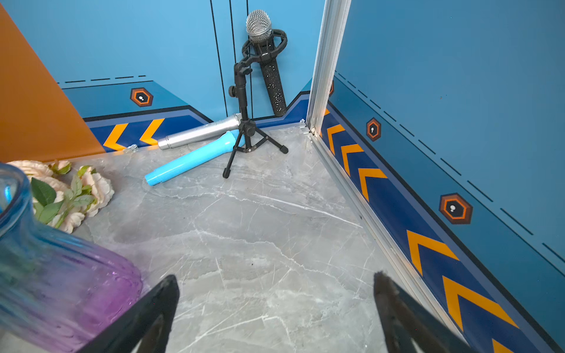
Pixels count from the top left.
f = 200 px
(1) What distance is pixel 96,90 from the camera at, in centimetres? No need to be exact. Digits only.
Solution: 43
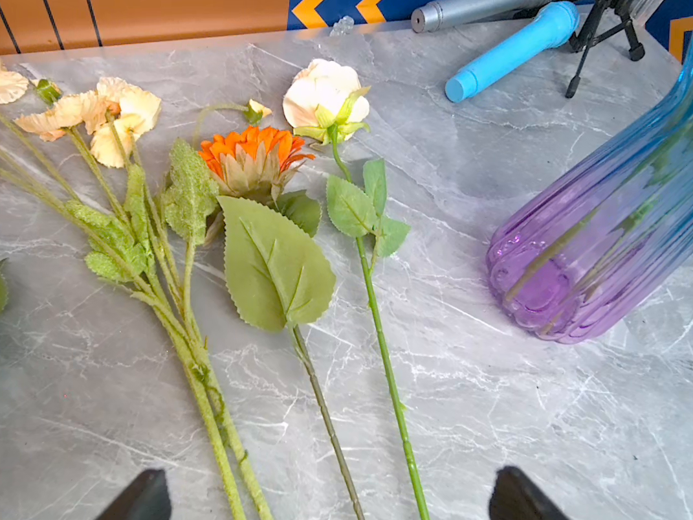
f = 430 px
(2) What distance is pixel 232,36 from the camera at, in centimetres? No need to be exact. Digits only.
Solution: 46
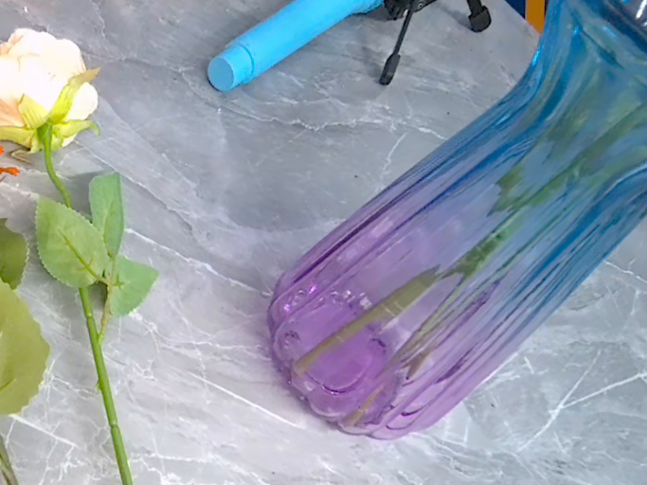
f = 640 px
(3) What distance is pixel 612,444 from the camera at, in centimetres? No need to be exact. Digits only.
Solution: 47
